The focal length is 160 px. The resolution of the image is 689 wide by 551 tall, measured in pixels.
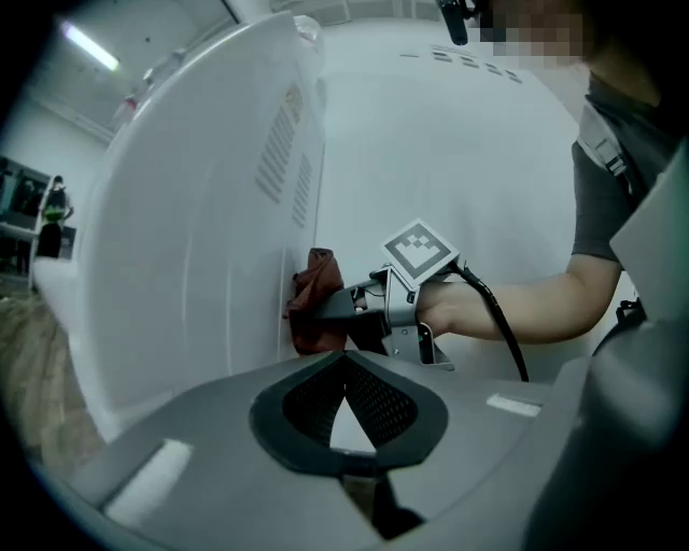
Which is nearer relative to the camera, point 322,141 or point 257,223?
point 257,223

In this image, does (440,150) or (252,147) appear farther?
(440,150)

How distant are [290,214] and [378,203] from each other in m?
0.166

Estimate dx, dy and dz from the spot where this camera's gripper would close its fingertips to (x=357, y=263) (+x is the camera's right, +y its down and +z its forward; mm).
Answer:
(14, -73, 170)

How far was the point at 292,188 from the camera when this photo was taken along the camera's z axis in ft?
0.652

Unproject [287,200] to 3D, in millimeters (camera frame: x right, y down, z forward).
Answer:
(-74, -95, 193)

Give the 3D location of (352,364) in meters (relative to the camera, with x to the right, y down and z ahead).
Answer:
(0.005, 0.057, 0.095)

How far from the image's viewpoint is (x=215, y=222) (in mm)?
95

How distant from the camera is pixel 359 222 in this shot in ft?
0.941

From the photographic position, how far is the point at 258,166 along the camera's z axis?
129mm

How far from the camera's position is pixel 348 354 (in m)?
0.100

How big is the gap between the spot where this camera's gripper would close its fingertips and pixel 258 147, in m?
0.197

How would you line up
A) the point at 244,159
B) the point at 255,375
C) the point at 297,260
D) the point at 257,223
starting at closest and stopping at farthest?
the point at 255,375, the point at 244,159, the point at 257,223, the point at 297,260

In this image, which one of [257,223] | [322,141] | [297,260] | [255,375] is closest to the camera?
[255,375]

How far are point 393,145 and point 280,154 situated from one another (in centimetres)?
26.4

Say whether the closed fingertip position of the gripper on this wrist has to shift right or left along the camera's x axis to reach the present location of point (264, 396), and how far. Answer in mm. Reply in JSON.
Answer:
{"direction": "left", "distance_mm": 41}

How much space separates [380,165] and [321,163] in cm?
12.2

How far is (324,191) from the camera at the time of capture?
303 millimetres

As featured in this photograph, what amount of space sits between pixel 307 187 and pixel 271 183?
0.103 metres

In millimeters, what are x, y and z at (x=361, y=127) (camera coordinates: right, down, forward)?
(38, -351, 310)

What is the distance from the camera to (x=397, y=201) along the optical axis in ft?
0.921

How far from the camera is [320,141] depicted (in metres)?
0.282

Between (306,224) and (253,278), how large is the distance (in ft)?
0.470

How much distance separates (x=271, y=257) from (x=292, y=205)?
8.3cm

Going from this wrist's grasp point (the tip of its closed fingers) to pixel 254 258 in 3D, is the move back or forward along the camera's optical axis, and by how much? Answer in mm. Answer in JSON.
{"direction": "forward", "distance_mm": 31}

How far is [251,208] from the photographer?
5.11 inches

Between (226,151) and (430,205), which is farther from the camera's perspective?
(430,205)
